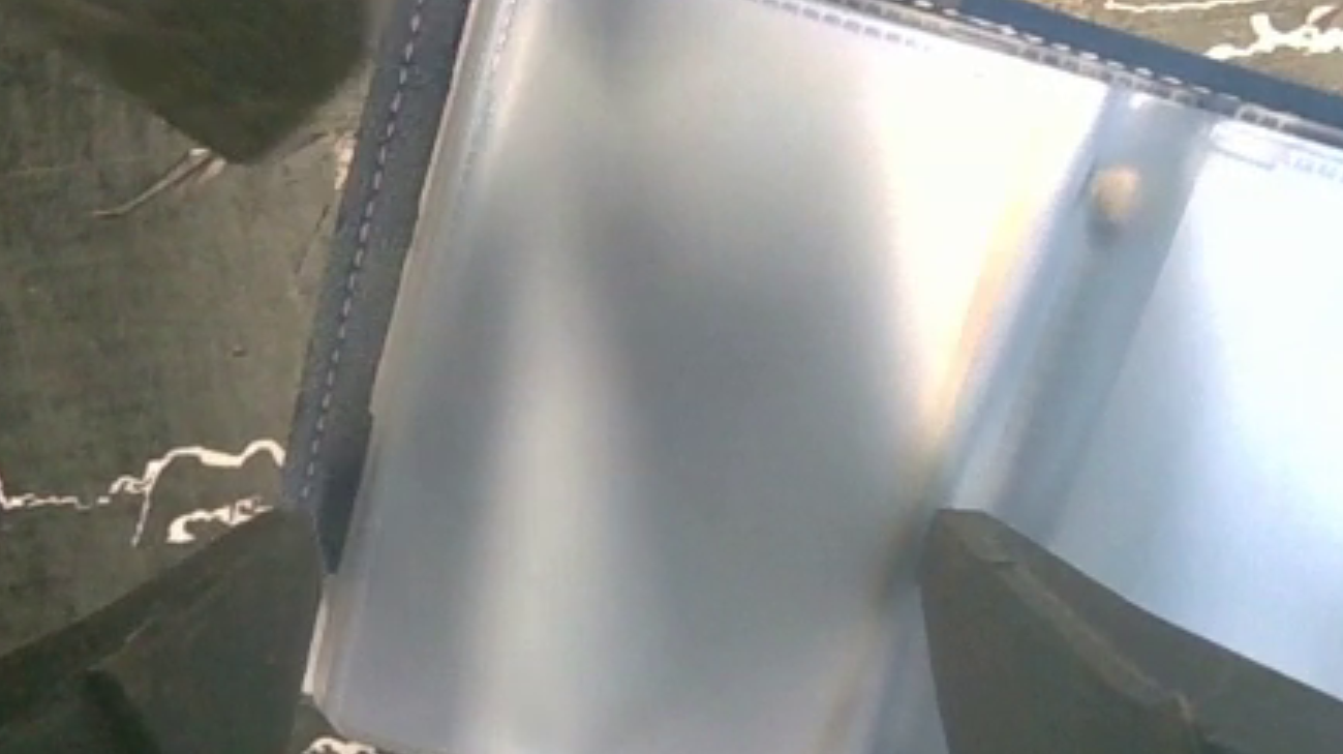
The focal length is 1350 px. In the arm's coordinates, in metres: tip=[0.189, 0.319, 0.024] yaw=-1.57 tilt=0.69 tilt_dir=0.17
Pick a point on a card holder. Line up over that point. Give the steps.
Card holder: pixel (829, 249)
Going straight down, the gripper lands at: (567, 518)
Gap right in the picture ≈ 0.029 m
Gap up in the picture ≈ 0.030 m
Picture right, in the arm's axes = (cos(yaw), sin(yaw)) = (cos(-1.57), sin(-1.57)) = (0.001, -1.000)
Picture up, in the arm's axes = (-sin(yaw), cos(yaw)) = (1.000, 0.001)
Move = gap right × picture right + gap up × picture up = 0.029 × (0.001, -1.000) + 0.030 × (1.000, 0.001) = (0.030, -0.029) m
Goal = tip + move = (0.189, 0.319) + (0.030, -0.029) = (0.219, 0.290) m
Length of the move = √(0.030² + (-0.029)²) = 0.042 m
Lined up before the move (within 0.02 m)? 0.042 ≥ 0.02, so no
